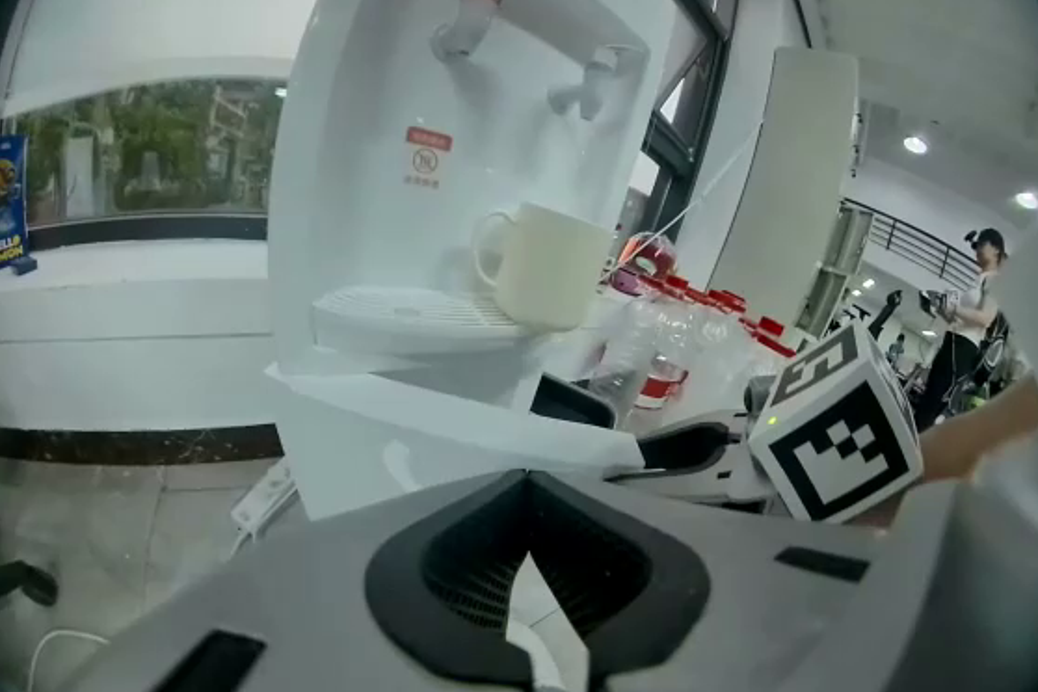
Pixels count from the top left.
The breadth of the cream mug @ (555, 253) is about 11 cm.
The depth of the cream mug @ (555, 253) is 20 cm.
